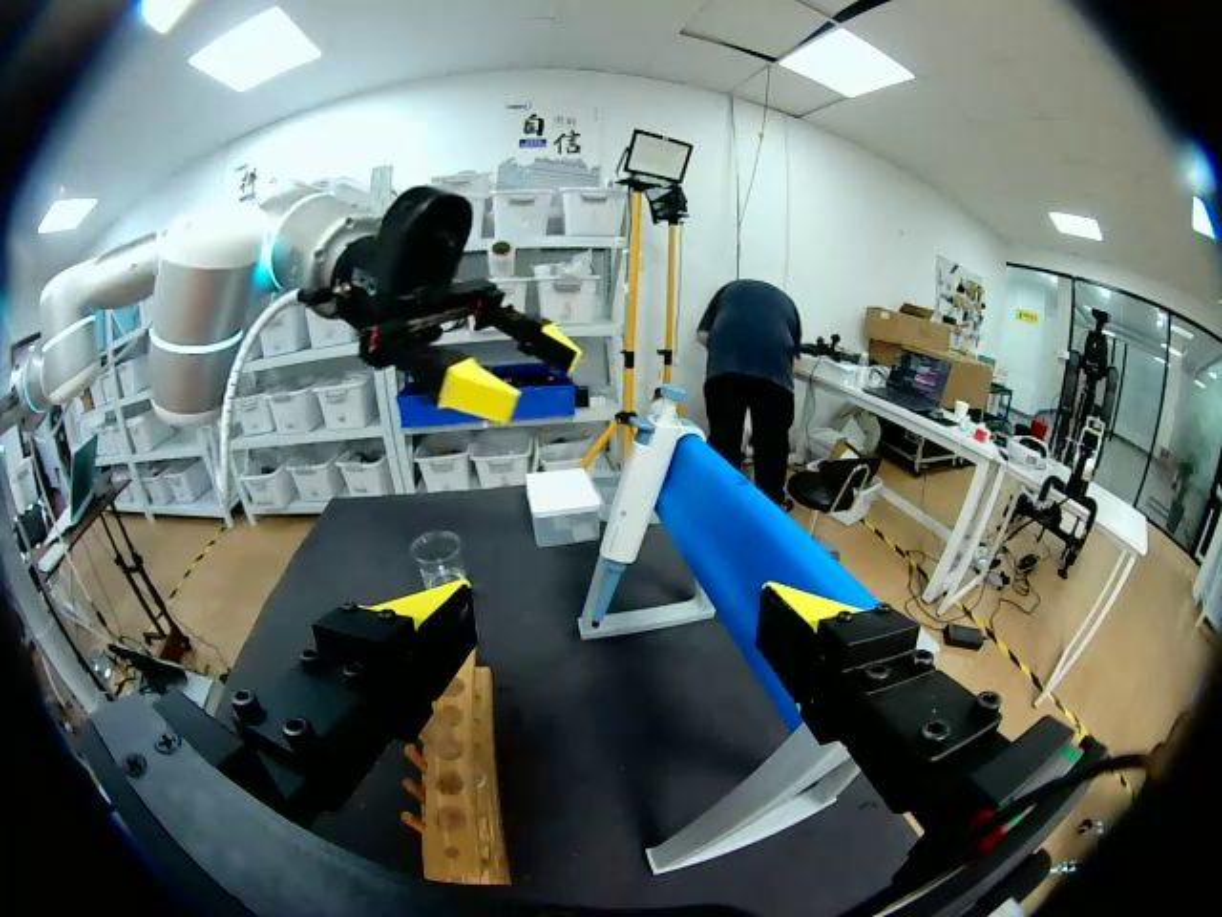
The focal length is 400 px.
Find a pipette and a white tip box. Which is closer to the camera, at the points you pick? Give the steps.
Pipette: at (629, 514), depth ≈ 30.3 cm
White tip box: at (562, 507), depth ≈ 58.7 cm
Comparison: 30.3 < 58.7
Answer: pipette
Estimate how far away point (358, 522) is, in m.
0.623
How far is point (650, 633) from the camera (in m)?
0.439
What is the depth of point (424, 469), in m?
1.889
